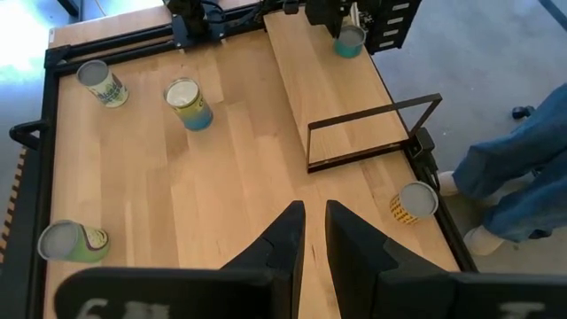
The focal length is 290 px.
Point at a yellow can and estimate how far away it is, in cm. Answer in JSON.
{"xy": [414, 204], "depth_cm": 48.3}
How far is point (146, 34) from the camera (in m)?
0.727
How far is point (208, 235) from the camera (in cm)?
53.3
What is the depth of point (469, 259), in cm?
49.3
